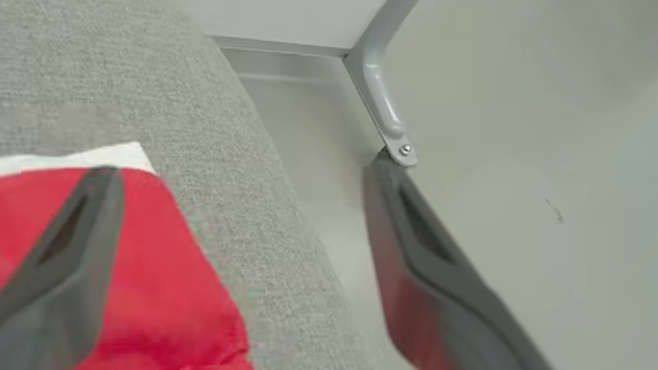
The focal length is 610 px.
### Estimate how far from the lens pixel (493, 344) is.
3.1 inches.

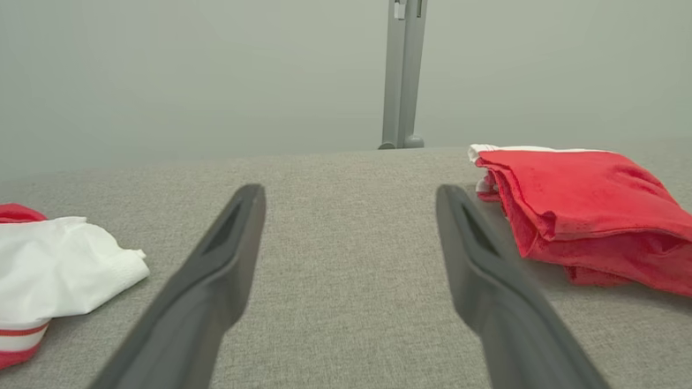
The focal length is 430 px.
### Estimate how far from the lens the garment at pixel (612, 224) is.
10.3 inches.

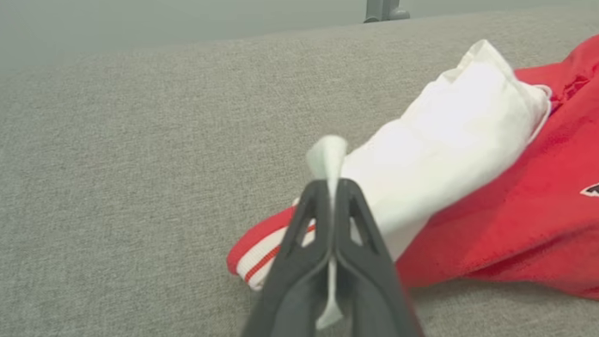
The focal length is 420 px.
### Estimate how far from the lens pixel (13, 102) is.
12.4 inches.

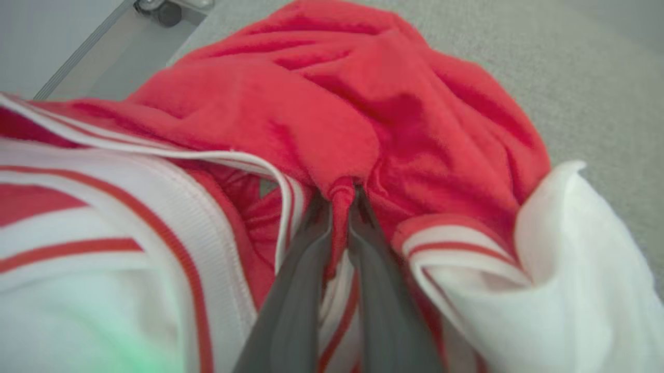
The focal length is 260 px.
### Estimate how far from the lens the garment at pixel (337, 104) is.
3.8 inches.

